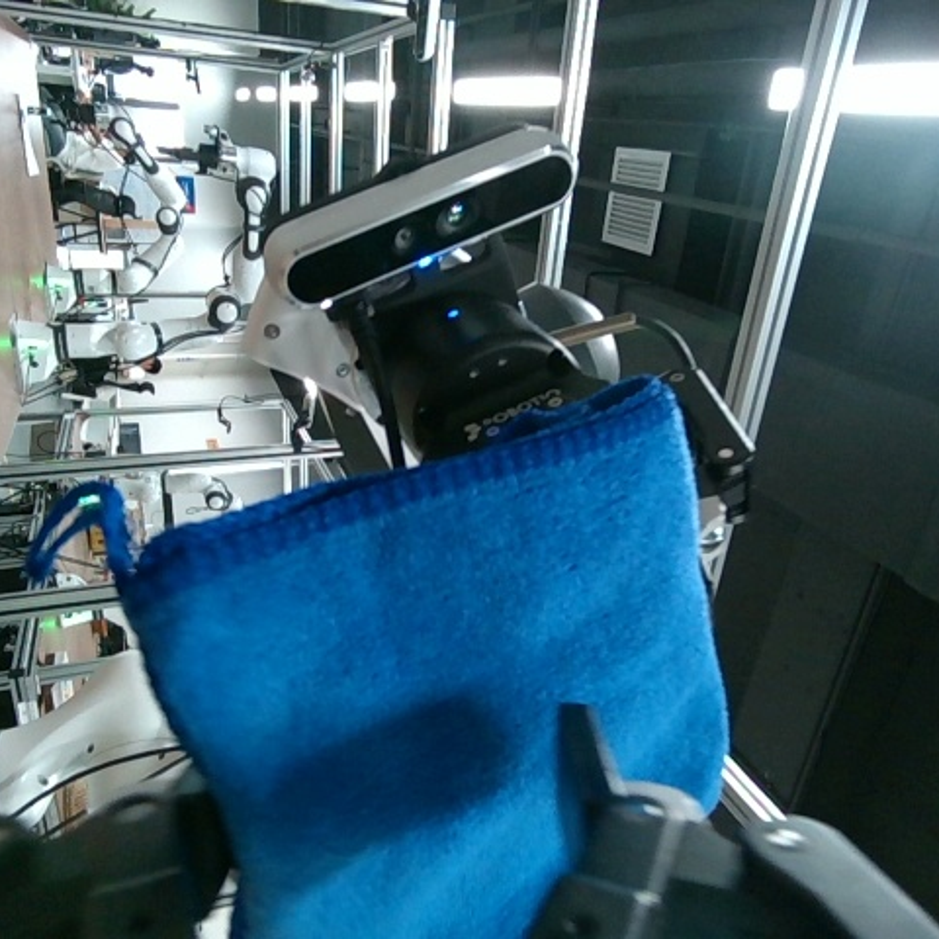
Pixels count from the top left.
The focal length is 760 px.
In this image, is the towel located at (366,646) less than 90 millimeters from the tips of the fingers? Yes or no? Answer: yes
